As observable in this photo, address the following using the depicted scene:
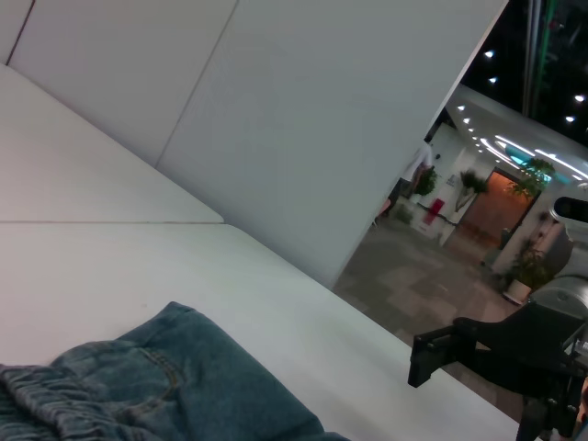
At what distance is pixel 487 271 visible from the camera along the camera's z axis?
20.618 ft

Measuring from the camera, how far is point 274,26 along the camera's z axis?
0.91m

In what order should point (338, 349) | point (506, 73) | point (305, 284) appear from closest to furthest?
1. point (338, 349)
2. point (305, 284)
3. point (506, 73)

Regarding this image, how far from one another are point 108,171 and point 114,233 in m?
0.24

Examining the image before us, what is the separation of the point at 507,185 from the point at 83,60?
5682 mm

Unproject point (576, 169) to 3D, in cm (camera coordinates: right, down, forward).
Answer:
(296.9, -56.7, 582.0)

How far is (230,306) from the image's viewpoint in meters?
0.61

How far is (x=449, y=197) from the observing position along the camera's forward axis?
6025mm

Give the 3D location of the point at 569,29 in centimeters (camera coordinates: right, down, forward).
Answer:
(217.5, -150.9, 437.0)

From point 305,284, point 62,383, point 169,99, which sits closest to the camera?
point 62,383

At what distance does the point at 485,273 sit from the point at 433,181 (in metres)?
1.23

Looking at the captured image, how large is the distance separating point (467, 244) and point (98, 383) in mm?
6150

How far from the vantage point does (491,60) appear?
5427mm

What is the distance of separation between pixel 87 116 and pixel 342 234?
550 millimetres

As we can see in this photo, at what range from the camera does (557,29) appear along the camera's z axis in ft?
14.49

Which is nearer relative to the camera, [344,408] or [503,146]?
[344,408]

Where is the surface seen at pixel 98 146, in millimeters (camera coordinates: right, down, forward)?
(-317, -131, 945)

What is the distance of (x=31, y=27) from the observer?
43.98 inches

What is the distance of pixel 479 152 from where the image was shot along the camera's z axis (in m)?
5.98

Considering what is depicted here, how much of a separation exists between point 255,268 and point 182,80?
1.333ft

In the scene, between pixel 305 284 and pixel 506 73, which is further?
pixel 506 73

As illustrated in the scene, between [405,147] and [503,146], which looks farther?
[503,146]

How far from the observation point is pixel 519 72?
17.904 feet
